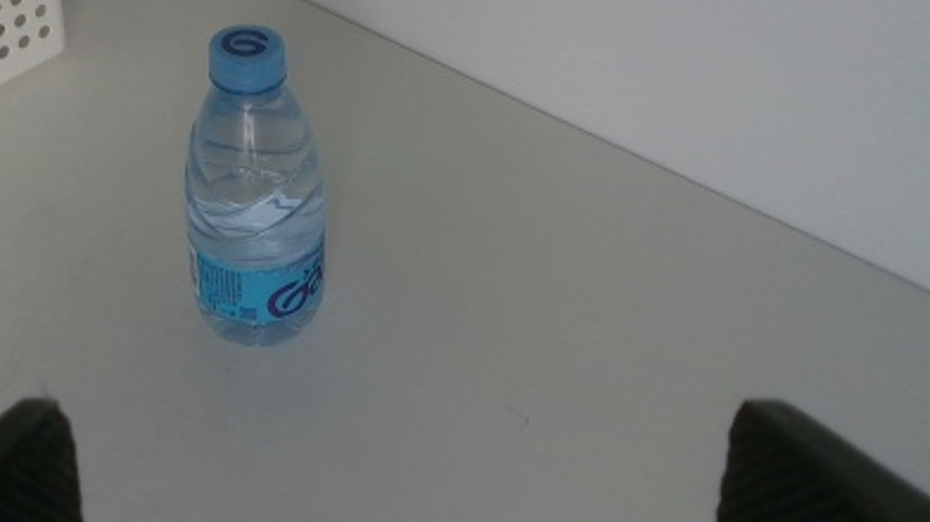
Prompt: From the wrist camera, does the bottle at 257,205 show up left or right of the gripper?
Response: Left.

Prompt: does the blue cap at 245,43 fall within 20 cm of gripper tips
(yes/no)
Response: No.

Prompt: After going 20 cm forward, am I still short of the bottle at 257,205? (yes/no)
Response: Yes.

